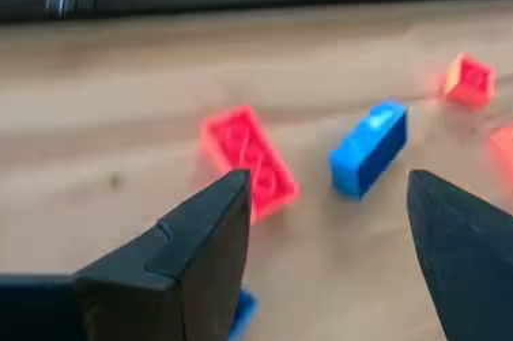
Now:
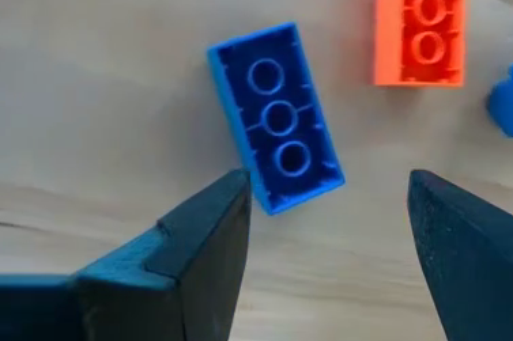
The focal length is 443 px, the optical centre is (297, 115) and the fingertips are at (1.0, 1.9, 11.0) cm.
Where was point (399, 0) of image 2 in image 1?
[228, 164]
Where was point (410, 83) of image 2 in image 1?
[264, 211]
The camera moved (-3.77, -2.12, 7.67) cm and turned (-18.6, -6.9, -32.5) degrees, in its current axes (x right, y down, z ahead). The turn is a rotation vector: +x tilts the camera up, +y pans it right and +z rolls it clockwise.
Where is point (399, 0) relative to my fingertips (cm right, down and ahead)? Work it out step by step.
In image 1: (228, 164)
Lens distortion: small
Corrected for the turn = (228, 164) rotated by (18.6, 6.9, 32.5) degrees = (303, -5)
Parallax in x = 303 - 399 = -96 px
Pixels from centre = 303 - 297 = 6 px
Depth = (focal length · move right - pixels from centre · move ahead) / parallax = (443 · (-3.77) - 6 · 7.67) / (-96) = (-1670.11 - 46.02) / (-96) = -1716.13 / (-96) = 17.9 cm
Right of the camera = (x - centre x) · depth / focal length = (399 - 297) · 17.9 / 443 = 4.1 cm
Down from the camera = (y - centre y) · depth / focal length = (0 - 115) · 17.9 / 443 = -4.6 cm
From the fingertips = (right, down, depth) - fingertips = (4.1, -4.6, 17.9) - (1.0, 1.9, 11.0) = (3.1, -6.5, 6.9) cm
Between the fingers? no
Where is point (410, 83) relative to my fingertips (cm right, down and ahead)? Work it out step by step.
In image 1: (264, 211)
Lens distortion: small
Corrected for the turn = (264, 211) rotated by (18.6, 6.9, 32.5) degrees = (309, 55)
Parallax in x = 309 - 410 = -101 px
Pixels from centre = 309 - 297 = 12 px
Depth = (focal length · move right - pixels from centre · move ahead) / parallax = (443 · (-3.77) - 12 · 7.67) / (-101) = (-1670.11 - 92.04) / (-101) = -1762.15 / (-101) = 17.4 cm
Right of the camera = (x - centre x) · depth / focal length = (410 - 297) · 17.4 / 443 = 4.4 cm
Down from the camera = (y - centre y) · depth / focal length = (83 - 115) · 17.4 / 443 = -1.3 cm
From the fingertips = (right, down, depth) - fingertips = (4.4, -1.3, 17.4) - (1.0, 1.9, 11.0) = (3.4, -3.2, 6.4) cm
Between the fingers? no
